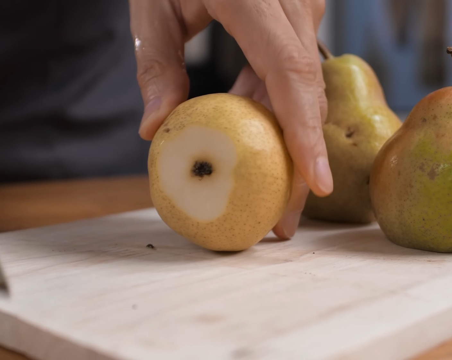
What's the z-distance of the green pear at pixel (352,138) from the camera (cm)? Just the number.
47.6
